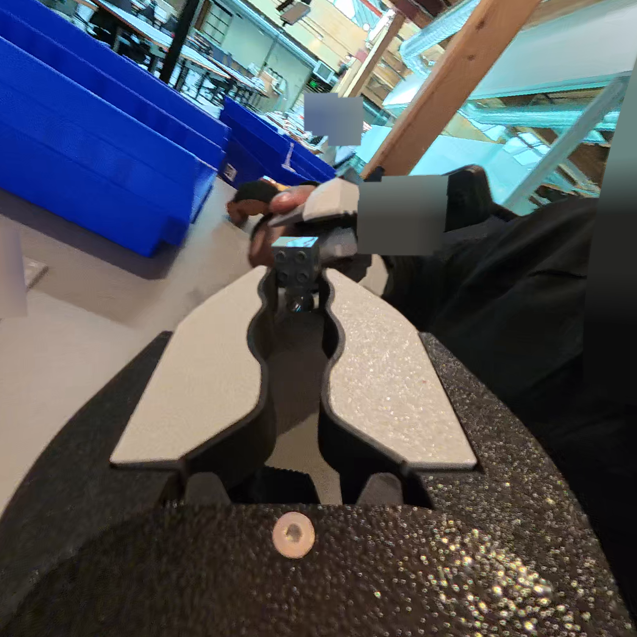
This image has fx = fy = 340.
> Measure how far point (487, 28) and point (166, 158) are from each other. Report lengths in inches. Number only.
70.0
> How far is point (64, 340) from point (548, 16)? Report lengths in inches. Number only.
213.1
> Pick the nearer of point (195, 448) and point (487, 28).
point (195, 448)
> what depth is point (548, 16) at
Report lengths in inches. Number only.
144.1
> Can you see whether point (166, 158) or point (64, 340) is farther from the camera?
point (166, 158)
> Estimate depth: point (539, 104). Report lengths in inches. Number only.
156.8
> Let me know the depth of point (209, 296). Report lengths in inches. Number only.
11.8
